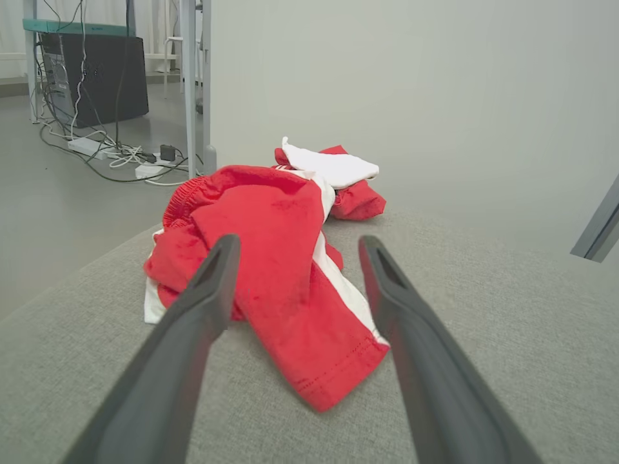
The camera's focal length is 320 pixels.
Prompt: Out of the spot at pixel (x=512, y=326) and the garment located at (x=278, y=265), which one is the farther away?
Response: The spot at pixel (x=512, y=326) is the more distant one.

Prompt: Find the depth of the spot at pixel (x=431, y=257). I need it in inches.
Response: Approximately 13.9 in.

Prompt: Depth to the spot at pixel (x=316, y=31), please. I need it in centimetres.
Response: It's roughly 71.3 cm from the lens.

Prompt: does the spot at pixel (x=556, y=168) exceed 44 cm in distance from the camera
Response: Yep

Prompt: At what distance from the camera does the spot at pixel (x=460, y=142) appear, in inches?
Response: Roughly 27.0 in from the viewpoint.

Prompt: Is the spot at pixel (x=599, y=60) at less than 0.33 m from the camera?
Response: Nope

